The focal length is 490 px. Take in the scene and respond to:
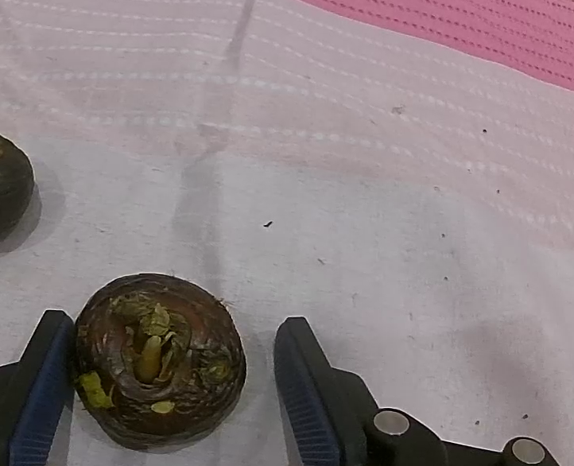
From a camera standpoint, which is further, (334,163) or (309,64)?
(309,64)

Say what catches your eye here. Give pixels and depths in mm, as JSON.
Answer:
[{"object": "cloth", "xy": [410, 219], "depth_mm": 165}]

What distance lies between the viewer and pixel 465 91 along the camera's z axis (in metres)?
0.225

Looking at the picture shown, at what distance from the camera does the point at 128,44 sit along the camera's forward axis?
19.4 cm

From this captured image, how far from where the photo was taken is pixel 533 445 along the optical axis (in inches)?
3.06

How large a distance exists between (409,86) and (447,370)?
133mm

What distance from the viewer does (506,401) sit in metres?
0.133

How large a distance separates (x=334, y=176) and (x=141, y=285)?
84 millimetres

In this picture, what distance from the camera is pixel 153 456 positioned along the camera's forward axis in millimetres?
105

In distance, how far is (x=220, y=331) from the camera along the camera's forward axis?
0.106 m

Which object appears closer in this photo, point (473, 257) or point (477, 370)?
point (477, 370)

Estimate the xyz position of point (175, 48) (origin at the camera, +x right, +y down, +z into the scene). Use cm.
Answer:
(-4.6, -8.0, 19.7)

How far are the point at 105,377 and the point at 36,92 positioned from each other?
0.411 ft

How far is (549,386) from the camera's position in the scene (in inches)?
5.45

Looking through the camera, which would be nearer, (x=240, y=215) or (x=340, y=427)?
(x=340, y=427)

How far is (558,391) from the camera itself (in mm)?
138

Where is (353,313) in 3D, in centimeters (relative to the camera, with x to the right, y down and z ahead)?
(2.0, 2.3, 13.9)

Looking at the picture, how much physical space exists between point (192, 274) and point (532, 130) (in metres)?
0.185
